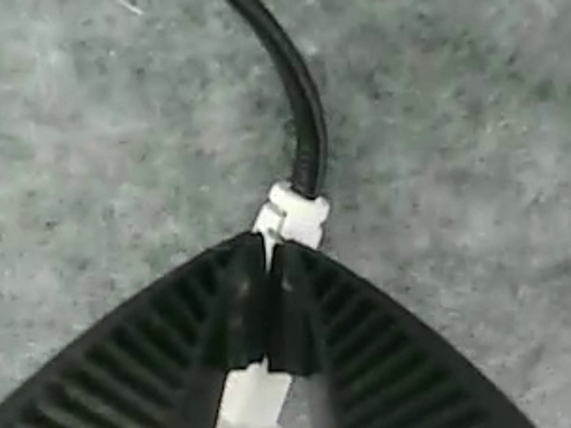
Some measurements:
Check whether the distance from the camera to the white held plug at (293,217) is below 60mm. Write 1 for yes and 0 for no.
0
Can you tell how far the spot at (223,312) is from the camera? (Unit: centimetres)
11.2
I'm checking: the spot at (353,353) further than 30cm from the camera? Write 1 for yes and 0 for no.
0
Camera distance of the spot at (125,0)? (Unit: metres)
0.115
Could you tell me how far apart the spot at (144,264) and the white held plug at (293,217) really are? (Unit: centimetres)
2.5
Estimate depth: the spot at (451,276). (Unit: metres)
0.134
